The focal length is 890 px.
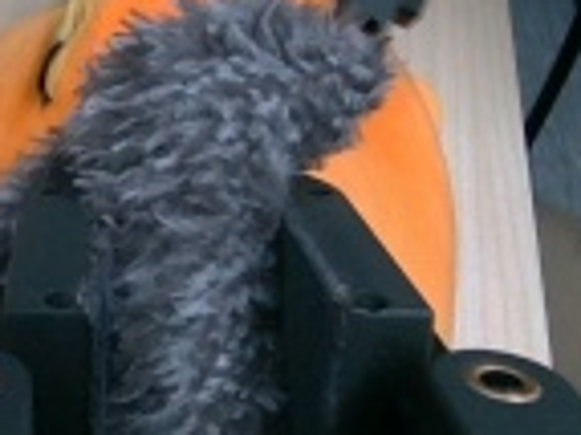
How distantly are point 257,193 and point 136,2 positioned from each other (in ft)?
0.160

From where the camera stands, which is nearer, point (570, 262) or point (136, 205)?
point (136, 205)

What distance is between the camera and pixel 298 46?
0.116 metres

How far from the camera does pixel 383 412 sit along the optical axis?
0.080m

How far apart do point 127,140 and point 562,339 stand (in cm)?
32.6

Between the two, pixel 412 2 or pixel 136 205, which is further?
pixel 412 2

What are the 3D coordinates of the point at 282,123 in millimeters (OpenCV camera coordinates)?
(-1, -11, 107)

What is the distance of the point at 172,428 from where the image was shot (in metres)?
0.082

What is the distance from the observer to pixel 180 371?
85mm

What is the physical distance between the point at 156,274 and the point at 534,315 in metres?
0.203

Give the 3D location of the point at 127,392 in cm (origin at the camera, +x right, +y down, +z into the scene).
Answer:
(-1.6, 1.7, 8.4)

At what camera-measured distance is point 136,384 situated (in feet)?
0.277

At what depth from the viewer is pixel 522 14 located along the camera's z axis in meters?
1.444

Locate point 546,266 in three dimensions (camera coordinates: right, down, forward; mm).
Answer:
(105, 20, 406)

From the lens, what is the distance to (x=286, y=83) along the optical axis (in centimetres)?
11.1

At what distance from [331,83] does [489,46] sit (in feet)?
0.758

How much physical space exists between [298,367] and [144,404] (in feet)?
0.049

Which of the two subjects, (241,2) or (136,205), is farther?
(241,2)

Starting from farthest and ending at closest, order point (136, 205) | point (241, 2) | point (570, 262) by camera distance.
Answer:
1. point (570, 262)
2. point (241, 2)
3. point (136, 205)

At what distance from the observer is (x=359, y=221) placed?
0.095 meters

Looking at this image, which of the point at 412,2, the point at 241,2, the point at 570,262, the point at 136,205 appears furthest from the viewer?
the point at 570,262

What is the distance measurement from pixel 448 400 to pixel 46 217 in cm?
4.3

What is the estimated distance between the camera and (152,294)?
8.9 centimetres
